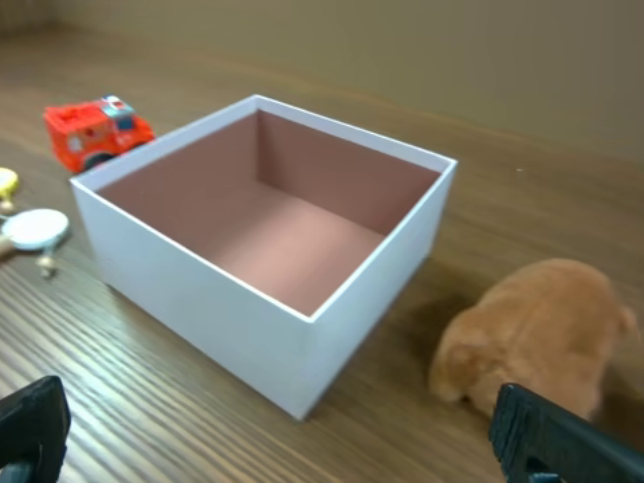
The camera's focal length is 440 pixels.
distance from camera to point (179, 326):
284 mm
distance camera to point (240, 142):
392 mm
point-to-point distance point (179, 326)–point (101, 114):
238 mm
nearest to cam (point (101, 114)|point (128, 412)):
point (128, 412)
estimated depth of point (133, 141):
424 mm
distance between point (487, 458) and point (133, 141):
399 mm
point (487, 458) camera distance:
251 mm
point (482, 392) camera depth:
248 mm
